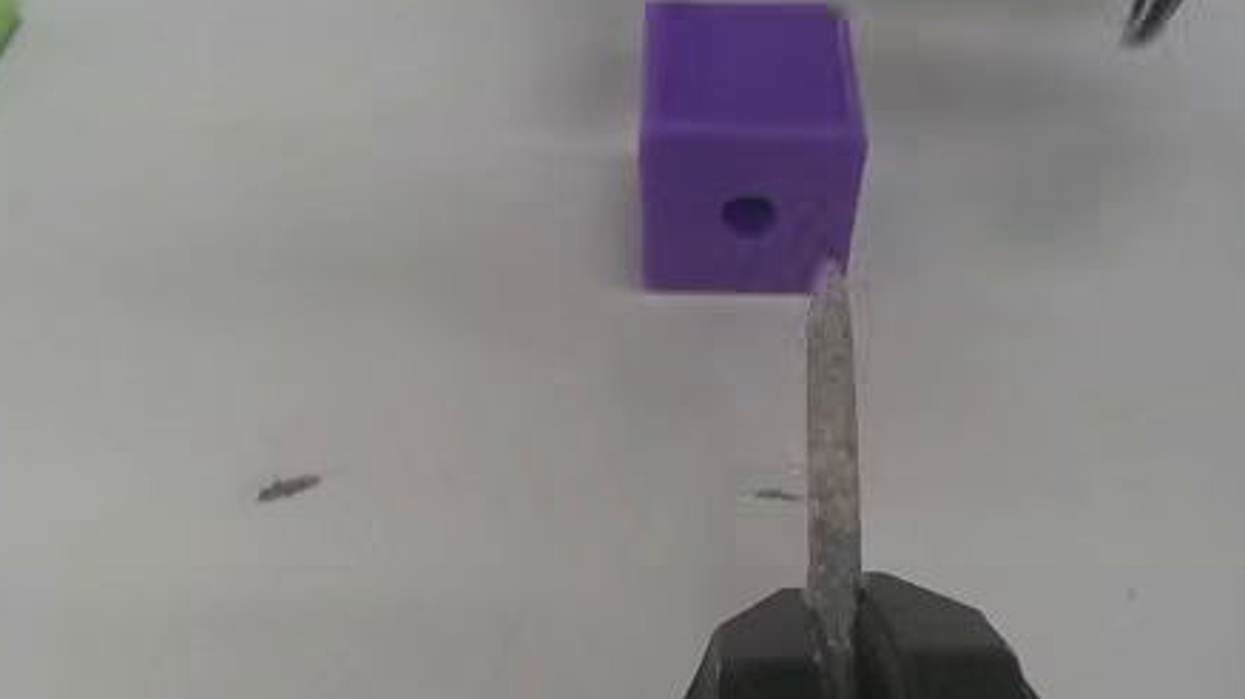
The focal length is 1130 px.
(1) I'm about to grab the smooth purple block. How wide is it (inches)? No need to be exact.
Solution: About 1 inch across.
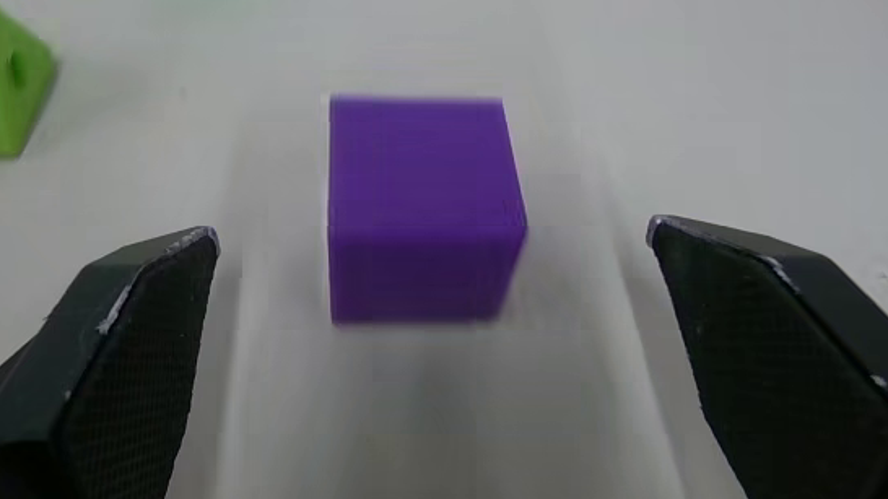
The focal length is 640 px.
(2) I'm about to grab the loose purple block. How wide is it (inches)? No need to be exact.
Solution: About 1 inch across.
